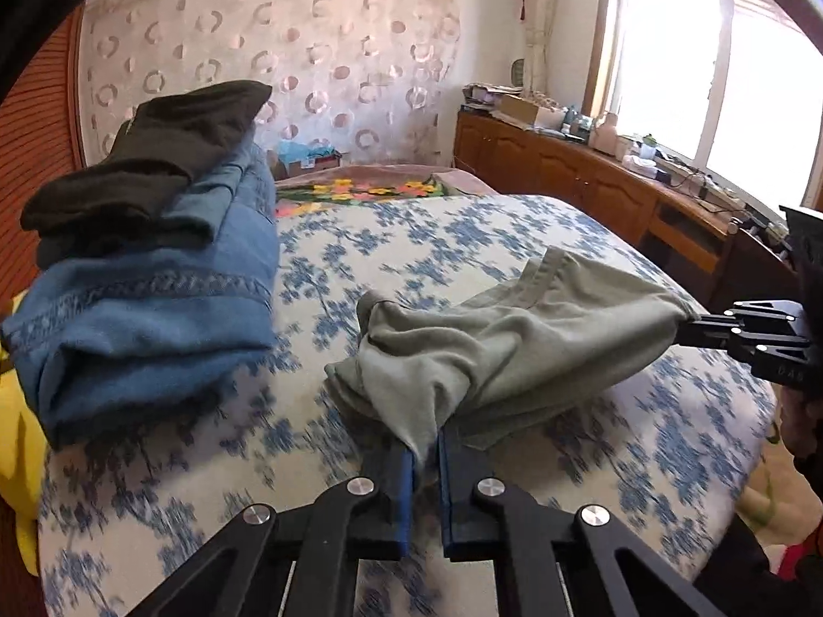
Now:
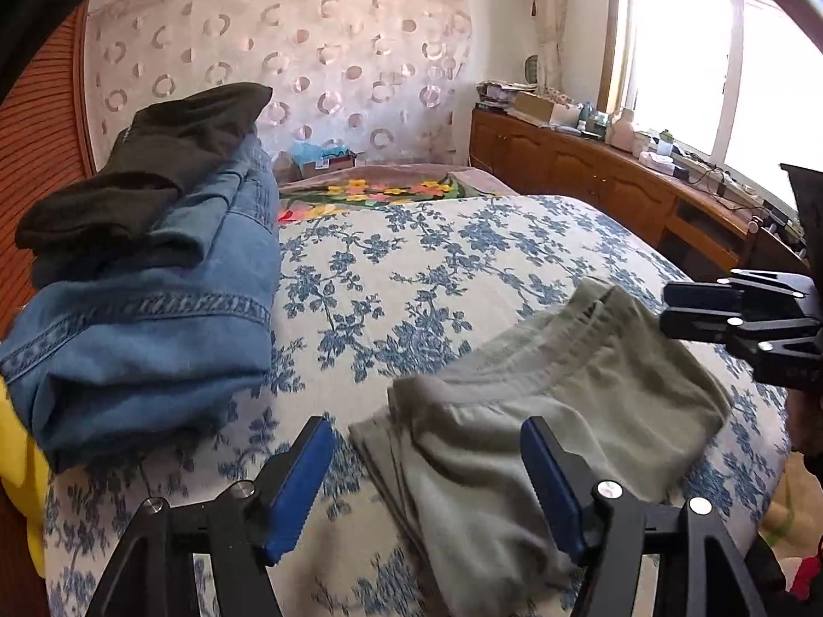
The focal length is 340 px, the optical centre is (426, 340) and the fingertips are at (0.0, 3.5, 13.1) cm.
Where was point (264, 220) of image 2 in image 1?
[265, 211]
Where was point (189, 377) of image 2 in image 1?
[198, 350]
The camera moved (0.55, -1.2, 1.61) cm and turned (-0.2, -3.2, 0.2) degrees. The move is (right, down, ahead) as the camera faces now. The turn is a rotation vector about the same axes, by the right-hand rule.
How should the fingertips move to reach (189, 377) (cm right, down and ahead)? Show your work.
Same point in image 1: (198, 350)
Lens distortion: too large to triangulate
Depth by eye: about 12.6 cm
Right of the camera: about -10.7 cm
Down from the camera: about 1.7 cm
From the fingertips = (right, down, depth) - fingertips = (-10.7, 1.7, 12.6) - (0.0, 3.5, 13.1) = (-10.7, -1.8, -0.5) cm
Between the fingers? no
